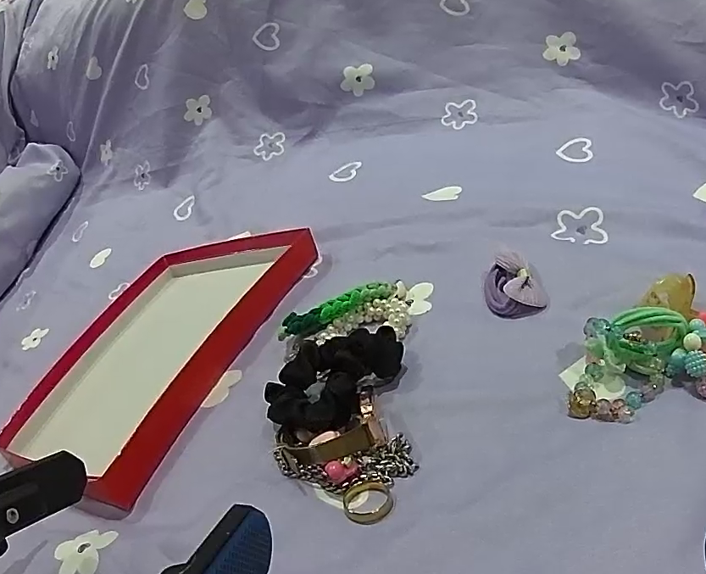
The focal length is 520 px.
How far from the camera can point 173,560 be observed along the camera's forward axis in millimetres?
218

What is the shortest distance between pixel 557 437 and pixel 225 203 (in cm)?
51.5

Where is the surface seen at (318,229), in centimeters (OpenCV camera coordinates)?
(-3.5, -5.6, 50.9)

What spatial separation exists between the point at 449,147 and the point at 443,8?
0.20 m

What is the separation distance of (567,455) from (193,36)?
0.71 metres

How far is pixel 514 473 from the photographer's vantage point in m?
0.21

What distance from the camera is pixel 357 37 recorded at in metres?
0.62

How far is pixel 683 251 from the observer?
0.31 m

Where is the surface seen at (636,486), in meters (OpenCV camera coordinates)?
(0.117, 0.083, 0.183)

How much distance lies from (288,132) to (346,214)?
21.6 centimetres

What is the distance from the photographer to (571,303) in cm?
30.4

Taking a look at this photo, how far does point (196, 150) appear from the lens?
0.70 meters

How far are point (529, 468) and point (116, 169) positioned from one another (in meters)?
0.81

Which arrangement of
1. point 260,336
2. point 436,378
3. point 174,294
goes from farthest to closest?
point 174,294 → point 260,336 → point 436,378

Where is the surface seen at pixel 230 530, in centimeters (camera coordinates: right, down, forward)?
(-2.7, 4.8, 9.7)

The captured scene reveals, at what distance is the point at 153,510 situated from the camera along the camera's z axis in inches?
10.50

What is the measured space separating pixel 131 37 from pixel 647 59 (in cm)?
71.9

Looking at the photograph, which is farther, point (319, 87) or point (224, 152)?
point (224, 152)

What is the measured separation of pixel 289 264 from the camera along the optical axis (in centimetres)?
44.3

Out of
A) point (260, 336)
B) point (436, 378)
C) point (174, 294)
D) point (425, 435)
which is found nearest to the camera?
point (425, 435)

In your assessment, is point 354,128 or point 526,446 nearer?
point 526,446

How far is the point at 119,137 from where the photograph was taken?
78.7 centimetres

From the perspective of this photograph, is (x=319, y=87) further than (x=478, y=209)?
Yes
